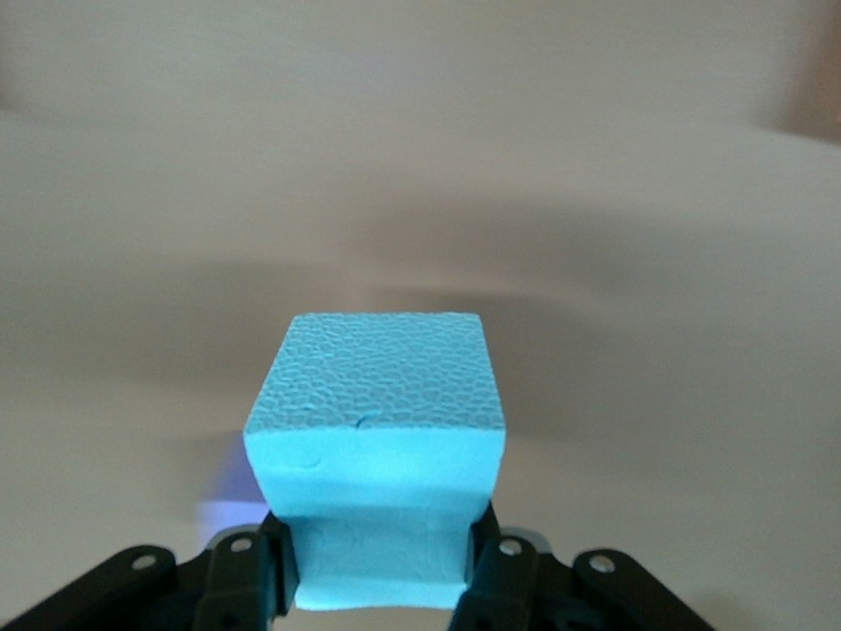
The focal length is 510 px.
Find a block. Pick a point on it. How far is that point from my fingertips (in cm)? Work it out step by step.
Where the fingertips would meet: pixel (390, 502), depth ≈ 16.4 cm
Block: pixel (375, 427), depth ≈ 11.3 cm
Ahead = object depth - fingertip depth = 11.3 - 16.4 = -5.1 cm
Right of the fingertips ≈ 0.0 cm
Down from the fingertips ≈ -3.5 cm
Distance = √(ahead² + right² + down²) = √((-5.1)² + 0.0² + (-3.5)²) = 6.2 cm
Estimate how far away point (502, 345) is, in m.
0.282
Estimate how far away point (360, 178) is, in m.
0.250
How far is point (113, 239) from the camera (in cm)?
25.8
